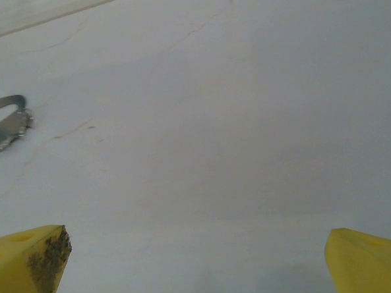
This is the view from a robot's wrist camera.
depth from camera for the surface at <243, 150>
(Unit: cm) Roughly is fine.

22 cm

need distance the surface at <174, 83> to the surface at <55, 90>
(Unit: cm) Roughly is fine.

16 cm

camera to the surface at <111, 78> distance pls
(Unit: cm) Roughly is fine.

30 cm

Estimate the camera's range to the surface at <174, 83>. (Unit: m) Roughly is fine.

0.27 m

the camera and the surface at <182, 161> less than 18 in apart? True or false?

true

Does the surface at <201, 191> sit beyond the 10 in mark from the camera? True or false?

false

